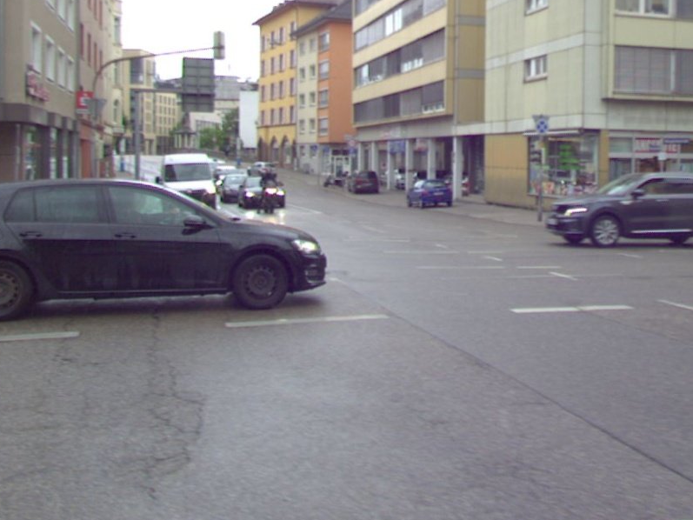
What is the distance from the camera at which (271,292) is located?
10.0m

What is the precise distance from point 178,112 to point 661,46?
3800 cm

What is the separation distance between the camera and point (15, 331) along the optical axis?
9.39 metres

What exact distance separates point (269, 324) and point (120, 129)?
213 feet

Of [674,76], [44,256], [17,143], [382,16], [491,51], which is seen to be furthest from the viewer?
[382,16]

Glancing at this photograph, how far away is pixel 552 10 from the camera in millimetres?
35203

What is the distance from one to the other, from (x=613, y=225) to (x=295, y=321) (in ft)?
36.5

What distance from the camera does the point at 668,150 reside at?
89.6 feet

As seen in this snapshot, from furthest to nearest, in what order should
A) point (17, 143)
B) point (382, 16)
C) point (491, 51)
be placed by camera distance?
point (382, 16)
point (491, 51)
point (17, 143)

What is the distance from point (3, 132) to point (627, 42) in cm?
2239

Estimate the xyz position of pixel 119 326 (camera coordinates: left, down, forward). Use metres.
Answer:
(2.35, 0.66, 9.62)

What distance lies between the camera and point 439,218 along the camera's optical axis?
141 ft

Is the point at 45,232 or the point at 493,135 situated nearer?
the point at 45,232

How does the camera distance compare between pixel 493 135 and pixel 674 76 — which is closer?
pixel 674 76

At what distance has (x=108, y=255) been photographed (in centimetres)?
945

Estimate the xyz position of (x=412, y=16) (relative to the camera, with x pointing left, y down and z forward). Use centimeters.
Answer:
(-439, -1563, 5596)

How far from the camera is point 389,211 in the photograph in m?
52.4

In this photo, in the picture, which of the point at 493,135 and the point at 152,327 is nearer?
the point at 152,327

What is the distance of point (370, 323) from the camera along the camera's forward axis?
9567mm

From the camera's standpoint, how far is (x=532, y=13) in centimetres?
3748

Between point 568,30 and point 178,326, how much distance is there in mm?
28308

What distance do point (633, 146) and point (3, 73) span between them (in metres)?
22.8

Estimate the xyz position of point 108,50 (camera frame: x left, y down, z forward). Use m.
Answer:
(17.04, -14.80, 64.08)
